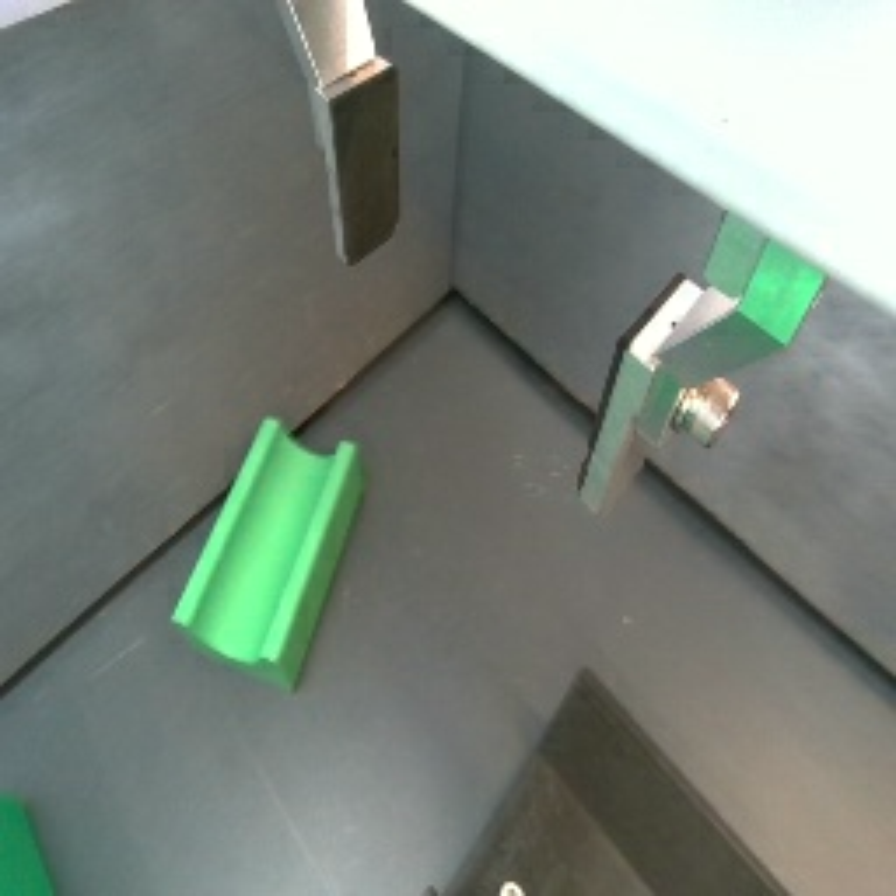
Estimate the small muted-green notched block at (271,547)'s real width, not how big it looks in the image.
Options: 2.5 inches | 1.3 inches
2.5 inches
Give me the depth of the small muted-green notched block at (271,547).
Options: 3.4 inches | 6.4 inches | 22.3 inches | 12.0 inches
12.0 inches
